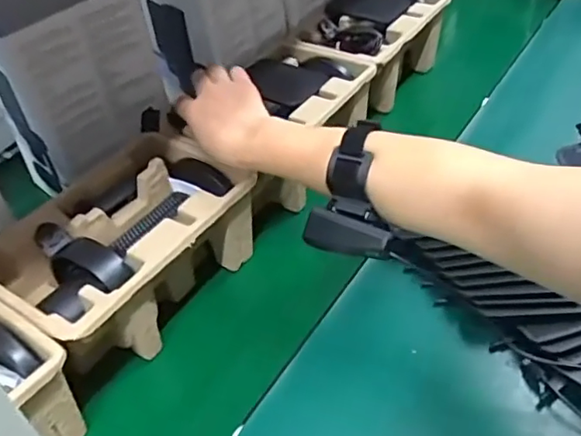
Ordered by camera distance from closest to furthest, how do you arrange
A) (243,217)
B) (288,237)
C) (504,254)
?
(504,254) < (243,217) < (288,237)

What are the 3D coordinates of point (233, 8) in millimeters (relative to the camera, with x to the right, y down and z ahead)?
(-65, -239, 656)

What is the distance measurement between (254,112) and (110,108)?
0.675ft

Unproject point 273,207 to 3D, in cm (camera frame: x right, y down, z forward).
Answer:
(-1.9, -1.2, 65.2)

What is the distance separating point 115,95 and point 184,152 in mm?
118

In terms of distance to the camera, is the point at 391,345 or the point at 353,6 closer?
the point at 391,345

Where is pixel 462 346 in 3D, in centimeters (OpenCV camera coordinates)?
(15.2, 11.3, 49.9)

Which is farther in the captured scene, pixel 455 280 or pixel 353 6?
pixel 353 6

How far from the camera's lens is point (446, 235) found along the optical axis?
1.395ft

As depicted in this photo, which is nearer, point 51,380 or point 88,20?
point 51,380

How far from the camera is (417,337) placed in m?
0.502

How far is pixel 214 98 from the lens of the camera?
0.537 meters

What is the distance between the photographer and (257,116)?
50.6 cm

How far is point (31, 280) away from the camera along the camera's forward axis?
1.673 feet

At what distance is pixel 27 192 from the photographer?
0.722m

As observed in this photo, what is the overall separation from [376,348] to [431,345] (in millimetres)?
49

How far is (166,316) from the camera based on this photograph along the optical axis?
0.564m

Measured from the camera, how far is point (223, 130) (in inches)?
20.23

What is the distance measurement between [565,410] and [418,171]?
223 millimetres

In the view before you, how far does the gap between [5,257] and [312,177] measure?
0.269m

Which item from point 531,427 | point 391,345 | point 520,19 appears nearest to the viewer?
point 531,427

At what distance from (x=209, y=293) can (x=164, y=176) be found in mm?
126

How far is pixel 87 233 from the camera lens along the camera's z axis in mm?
507
